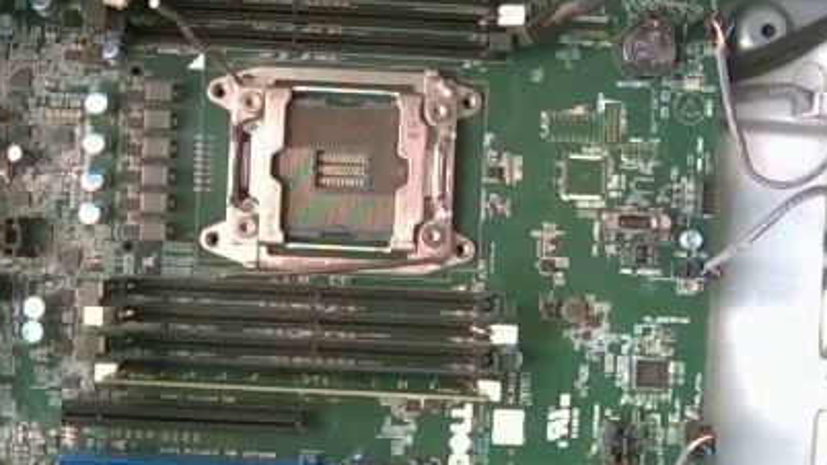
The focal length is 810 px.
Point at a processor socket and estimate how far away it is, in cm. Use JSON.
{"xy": [338, 153], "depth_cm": 30.5}
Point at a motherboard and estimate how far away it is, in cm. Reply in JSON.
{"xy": [311, 225], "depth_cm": 30.5}
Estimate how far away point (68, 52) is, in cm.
30.6
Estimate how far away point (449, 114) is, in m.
0.303
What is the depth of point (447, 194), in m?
0.303
